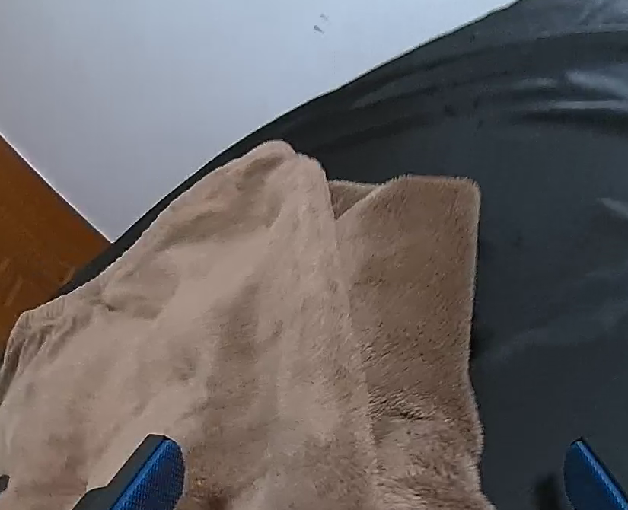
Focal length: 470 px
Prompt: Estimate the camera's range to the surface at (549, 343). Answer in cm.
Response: ~16.2 cm.

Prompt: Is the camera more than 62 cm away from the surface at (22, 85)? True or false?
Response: True.

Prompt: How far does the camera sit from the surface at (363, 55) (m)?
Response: ~1.458 m.

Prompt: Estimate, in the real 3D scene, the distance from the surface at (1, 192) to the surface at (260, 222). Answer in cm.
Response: ~178.1 cm.

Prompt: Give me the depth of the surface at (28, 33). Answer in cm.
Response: ~137.1 cm.

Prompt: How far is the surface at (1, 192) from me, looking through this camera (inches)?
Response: ~61.5 in.

